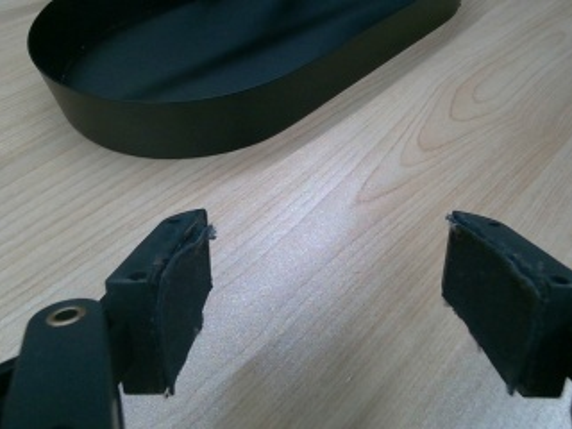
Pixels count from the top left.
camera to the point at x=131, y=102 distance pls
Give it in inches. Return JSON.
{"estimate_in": 6.1}
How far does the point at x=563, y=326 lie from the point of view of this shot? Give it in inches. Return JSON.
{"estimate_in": 2.6}
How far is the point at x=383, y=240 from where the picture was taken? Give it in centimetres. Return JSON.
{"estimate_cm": 14.9}
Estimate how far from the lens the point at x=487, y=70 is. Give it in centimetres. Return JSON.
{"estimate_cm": 21.7}
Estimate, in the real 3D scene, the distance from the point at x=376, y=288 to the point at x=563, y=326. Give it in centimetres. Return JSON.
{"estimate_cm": 7.3}
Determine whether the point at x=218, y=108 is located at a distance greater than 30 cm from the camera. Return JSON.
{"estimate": false}
